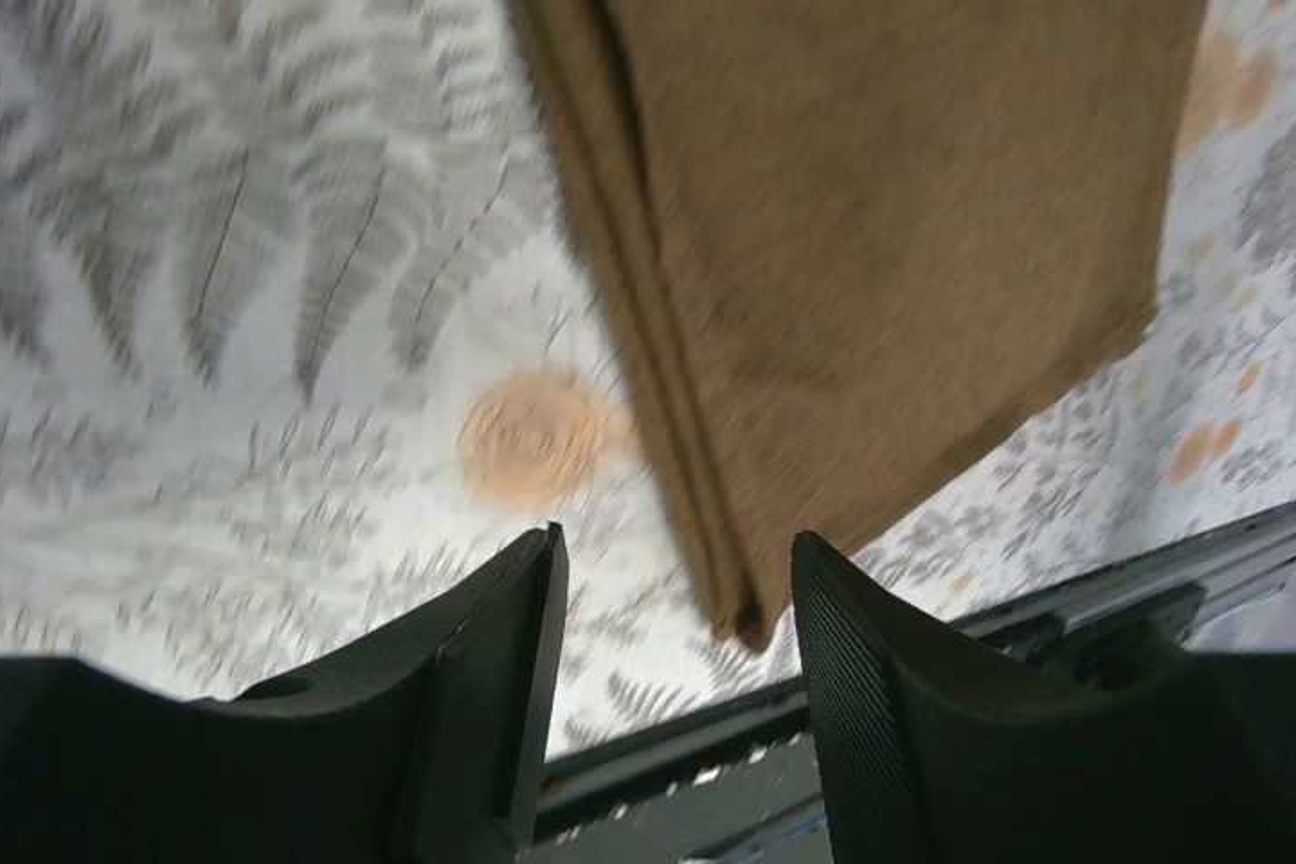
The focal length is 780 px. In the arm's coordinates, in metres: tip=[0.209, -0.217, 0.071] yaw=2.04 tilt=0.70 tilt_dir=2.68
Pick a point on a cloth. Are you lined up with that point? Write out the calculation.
Cloth: pixel (868, 175)
Where the gripper would land if lowered vertically: (537, 419)
Error right in the picture ~ 0.099 m
Error up in the picture ~ 0.053 m
Picture right, in the arm's axes = (cos(yaw), sin(yaw)) = (cos(2.04), sin(2.04)) = (-0.452, 0.892)
Picture up, in the arm's axes = (-sin(yaw), cos(yaw)) = (-0.892, -0.452)
Move = error right * picture right + error up * picture up = 0.099 * (-0.452, 0.892) + 0.053 * (-0.892, -0.452) = (-0.092, 0.064) m
New position = tip + move = (0.209, -0.217) + (-0.092, 0.064) = (0.117, -0.153) m
Distance to move = sqrt((-0.092)**2 + 0.064**2) = 0.112 m
Lined up (within 0.02 m)? 0.112 >= 0.02, so no
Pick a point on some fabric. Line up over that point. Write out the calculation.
Fabric: pixel (184, 526)
Where the gripper would land if lowered vertically: (537, 419)
Error right in the picture ~ -0.079 m
Error up in the picture ~ -0.004 m
Picture right, in the arm's axes = (cos(yaw), sin(yaw)) = (cos(2.04), sin(2.04)) = (-0.452, 0.892)
Picture up, in the arm's axes = (-sin(yaw), cos(yaw)) = (-0.892, -0.452)
Move = error right * picture right + error up * picture up = -0.079 * (-0.452, 0.892) + (-0.004) * (-0.892, -0.452) = (0.039, -0.069) m
New position = tip + move = (0.209, -0.217) + (0.039, -0.069) = (0.248, -0.286) m
Distance to move = sqrt(0.039**2 + (-0.069)**2) = 0.079 m
Lined up to begin with (within 0.02 m)? 0.079 >= 0.02, so no
